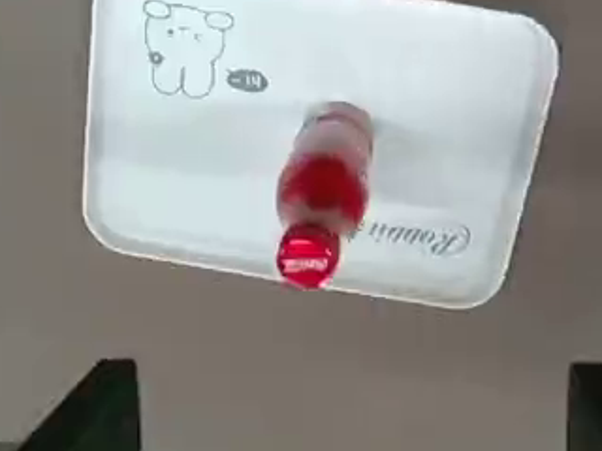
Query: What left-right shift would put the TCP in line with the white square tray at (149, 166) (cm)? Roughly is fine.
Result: It's 17 centimetres to the left.
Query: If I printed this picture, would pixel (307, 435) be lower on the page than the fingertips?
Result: Yes.
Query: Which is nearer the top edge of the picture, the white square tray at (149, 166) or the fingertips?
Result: The white square tray at (149, 166) is nearer the top of the picture than the fingertips.
